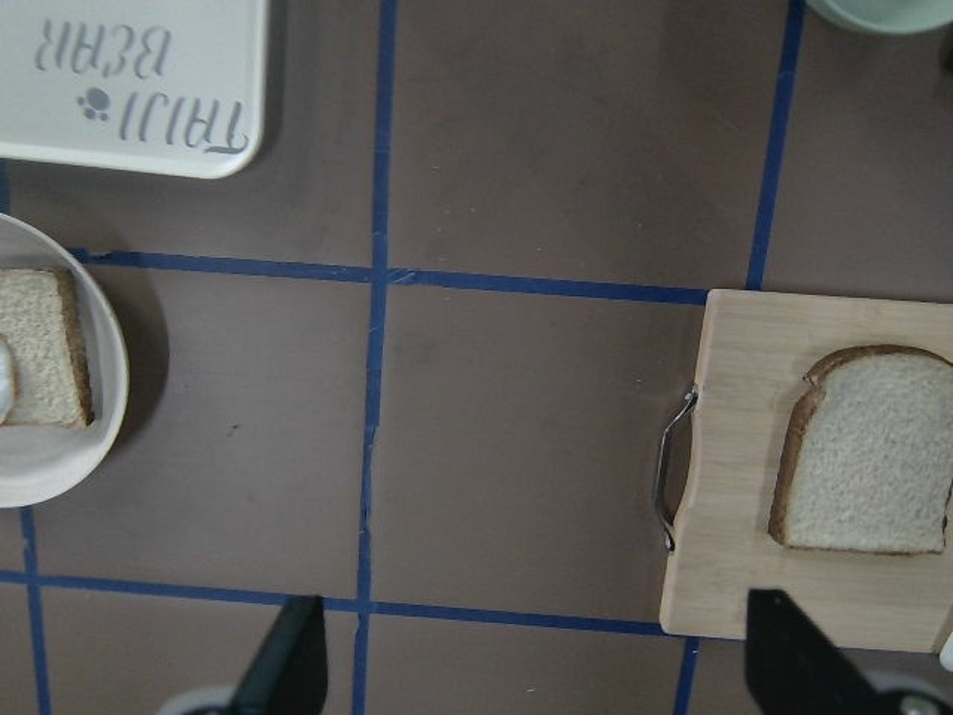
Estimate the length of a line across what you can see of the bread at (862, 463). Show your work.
Actual span ≈ 13.5 cm
Edges: (857, 550), (871, 346)
Span in the image = sqrt((871 - 857)^2 + (550 - 346)^2) = 204 px
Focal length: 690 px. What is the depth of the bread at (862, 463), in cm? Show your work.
Depth = focal length * actual span / span in the image = 690 * 13.5 / 204 = 45.7 cm
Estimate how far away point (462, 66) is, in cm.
41.1
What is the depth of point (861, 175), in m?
0.416
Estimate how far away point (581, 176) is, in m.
0.422
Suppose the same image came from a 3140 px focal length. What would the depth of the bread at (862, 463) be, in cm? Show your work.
Depth = focal length * actual span / span in the image = 3140 * 13.5 / 204 = 207.8 cm
